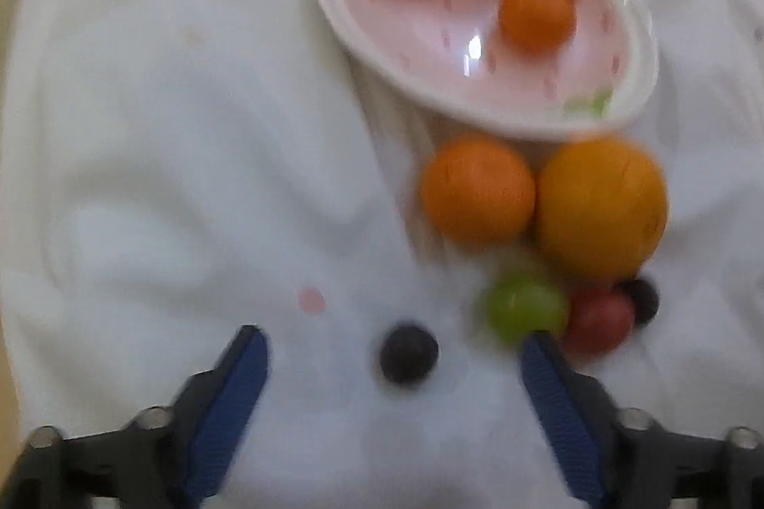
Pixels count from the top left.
If a laser pointer's dot moved from the dark grape at (408, 352) to the green grape at (524, 308) on a screen displaying this picture, would it travel right or left? Return JSON. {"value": "right"}
Rotate the picture so its left edge becomes the top. Is the dark grape at (408, 352) now below or above the green grape at (524, 308)? Return JSON. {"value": "above"}
